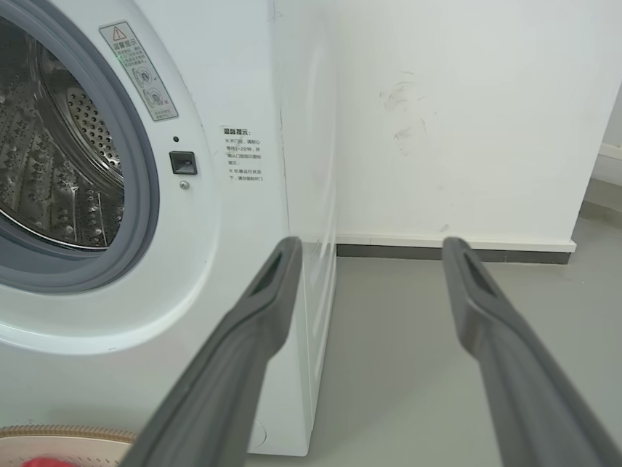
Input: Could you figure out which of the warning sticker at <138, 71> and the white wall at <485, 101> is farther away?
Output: The white wall.
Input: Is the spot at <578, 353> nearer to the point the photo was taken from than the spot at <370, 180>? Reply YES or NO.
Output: YES.
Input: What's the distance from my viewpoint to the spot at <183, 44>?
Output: 0.293 meters.
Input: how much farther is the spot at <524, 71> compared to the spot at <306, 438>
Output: 0.225 meters.
